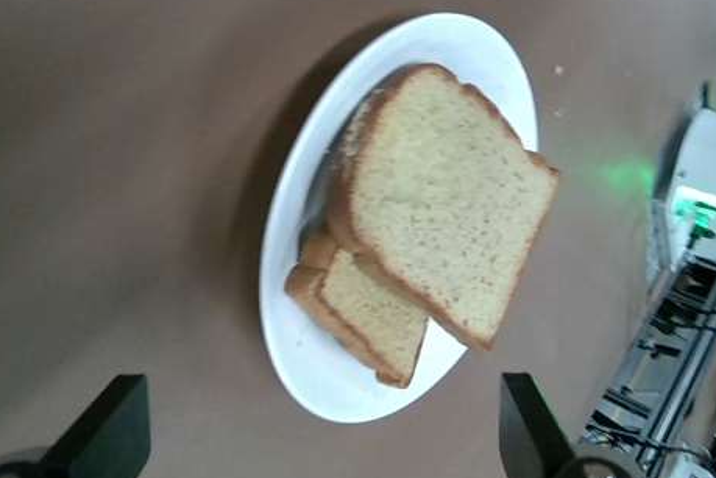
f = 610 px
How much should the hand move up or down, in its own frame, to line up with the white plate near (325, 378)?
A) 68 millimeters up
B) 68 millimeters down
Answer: B)
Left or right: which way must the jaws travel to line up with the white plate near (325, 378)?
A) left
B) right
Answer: A)
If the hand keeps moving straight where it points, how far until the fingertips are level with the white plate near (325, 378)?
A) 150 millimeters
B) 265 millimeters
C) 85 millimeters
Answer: A)
